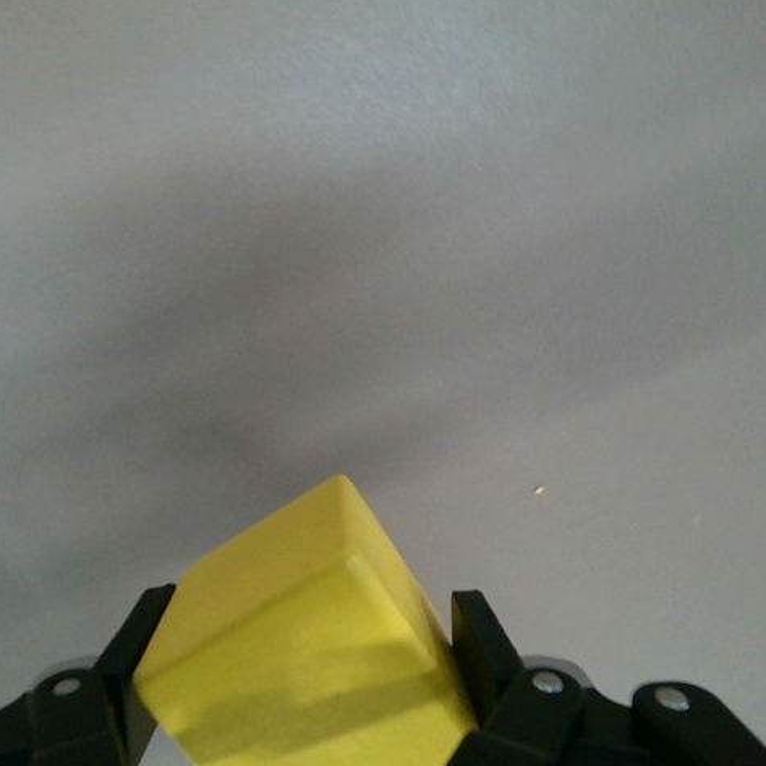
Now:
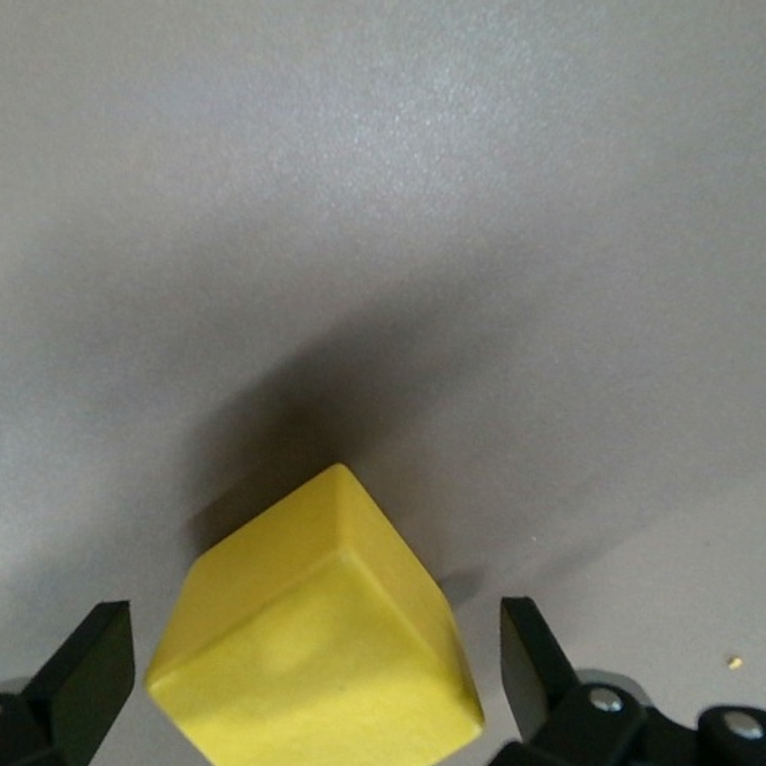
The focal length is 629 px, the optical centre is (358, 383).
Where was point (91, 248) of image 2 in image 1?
[227, 130]
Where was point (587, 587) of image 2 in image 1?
[466, 418]
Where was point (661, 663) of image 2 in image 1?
[497, 477]
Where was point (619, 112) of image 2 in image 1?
[557, 136]
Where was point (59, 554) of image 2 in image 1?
[152, 316]
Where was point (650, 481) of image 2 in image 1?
[518, 363]
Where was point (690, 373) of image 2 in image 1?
[558, 303]
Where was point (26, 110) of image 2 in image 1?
[211, 35]
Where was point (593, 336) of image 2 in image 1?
[508, 265]
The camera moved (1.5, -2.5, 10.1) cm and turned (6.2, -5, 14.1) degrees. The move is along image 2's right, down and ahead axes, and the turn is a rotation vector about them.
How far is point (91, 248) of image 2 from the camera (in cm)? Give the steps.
In image 1: (227, 130)
Lens distortion: small
Corrected for the turn = (227, 130) rotated by (-6.2, 5, -14.1) degrees = (240, 240)
Parallax in x = 240 - 91 = 149 px
Pixels from centre = 240 - 358 = -118 px
Depth = (focal length * move right - pixels from centre * move ahead) / parallax = (629 * 1.5 - (-118) * 10.1) / 149 = (943.5 - (-1191.8)) / 149 = 2135.3 / 149 = 14.3 cm
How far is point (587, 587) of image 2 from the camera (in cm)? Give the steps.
In image 1: (466, 418)
Lens distortion: small
Corrected for the turn = (466, 418) rotated by (-6.2, 5, -14.1) degrees = (538, 452)
Parallax in y = 452 - 587 = -135 px
Pixels from centre = 452 - 383 = 69 px
Depth = (focal length * move down - pixels from centre * move ahead) / parallax = (629 * (-2.5) - 69 * 10.1) / (-135) = (-1572.5 - 696.9) / (-135) = -2269.4 / (-135) = 16.8 cm
